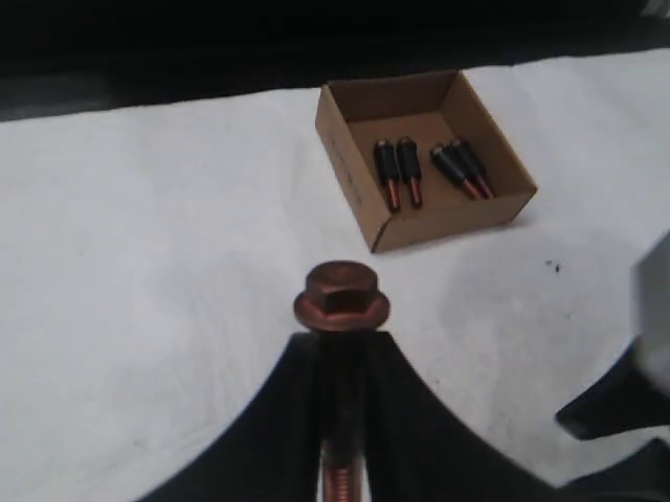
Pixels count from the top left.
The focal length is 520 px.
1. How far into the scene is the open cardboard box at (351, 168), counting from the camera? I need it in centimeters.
Looks like 42.6 cm.
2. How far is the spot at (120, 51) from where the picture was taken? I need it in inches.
Approximately 19.4 in.
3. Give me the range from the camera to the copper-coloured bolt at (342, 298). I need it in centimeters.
It's about 10.1 cm away.
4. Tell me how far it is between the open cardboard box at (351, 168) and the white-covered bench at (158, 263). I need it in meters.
It's about 0.168 m.
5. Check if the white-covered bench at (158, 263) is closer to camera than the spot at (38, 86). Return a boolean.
True
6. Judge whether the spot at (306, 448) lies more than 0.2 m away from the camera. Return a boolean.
False
